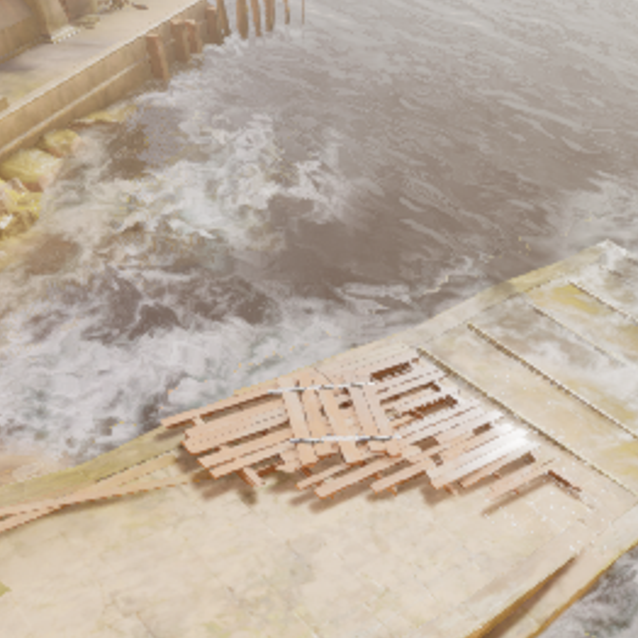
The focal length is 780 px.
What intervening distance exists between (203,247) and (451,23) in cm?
2266

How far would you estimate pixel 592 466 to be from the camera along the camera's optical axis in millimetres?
13125

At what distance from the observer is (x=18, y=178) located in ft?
76.0

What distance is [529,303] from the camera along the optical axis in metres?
17.7

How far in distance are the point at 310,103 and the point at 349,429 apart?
19430 mm

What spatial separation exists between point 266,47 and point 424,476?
2586 cm

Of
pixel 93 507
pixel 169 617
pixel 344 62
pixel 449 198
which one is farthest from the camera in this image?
pixel 344 62

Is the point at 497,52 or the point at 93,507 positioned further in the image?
the point at 497,52

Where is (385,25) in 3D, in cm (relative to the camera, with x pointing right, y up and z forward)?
(341, 1311, 3789)

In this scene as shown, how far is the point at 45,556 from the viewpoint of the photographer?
11105 millimetres

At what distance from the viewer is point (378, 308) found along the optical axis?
1944 cm

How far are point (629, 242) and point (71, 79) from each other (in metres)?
16.8

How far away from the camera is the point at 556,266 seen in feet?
63.1

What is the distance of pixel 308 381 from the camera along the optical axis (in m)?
14.7

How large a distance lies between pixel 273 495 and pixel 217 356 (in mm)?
6088

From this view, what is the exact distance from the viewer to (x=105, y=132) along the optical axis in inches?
1047

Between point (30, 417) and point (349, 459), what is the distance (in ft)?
23.1

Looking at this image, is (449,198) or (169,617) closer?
(169,617)

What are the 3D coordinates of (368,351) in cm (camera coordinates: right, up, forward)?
(107, -71, 1591)

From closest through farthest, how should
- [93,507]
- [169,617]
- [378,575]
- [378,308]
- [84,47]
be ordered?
1. [169,617]
2. [378,575]
3. [93,507]
4. [378,308]
5. [84,47]

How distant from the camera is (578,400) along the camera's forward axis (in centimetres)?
1480

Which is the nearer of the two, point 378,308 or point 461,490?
point 461,490

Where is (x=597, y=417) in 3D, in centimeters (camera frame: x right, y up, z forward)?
(541, -190, 1435)
